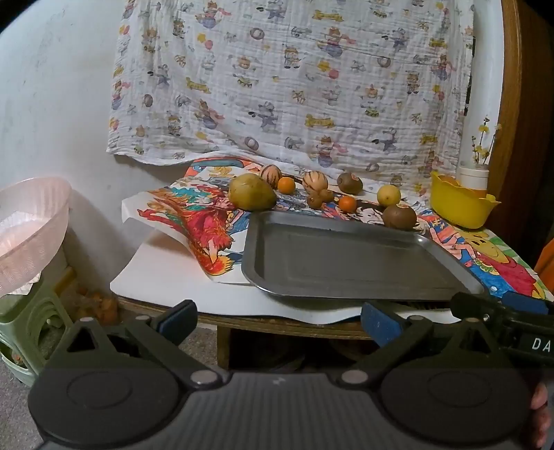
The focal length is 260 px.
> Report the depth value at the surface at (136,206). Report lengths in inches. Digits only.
9.6
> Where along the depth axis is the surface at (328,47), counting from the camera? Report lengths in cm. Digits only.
47.3
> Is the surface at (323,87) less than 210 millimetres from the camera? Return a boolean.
False
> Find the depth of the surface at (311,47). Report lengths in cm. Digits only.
47.3
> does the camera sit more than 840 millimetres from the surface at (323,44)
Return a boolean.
False
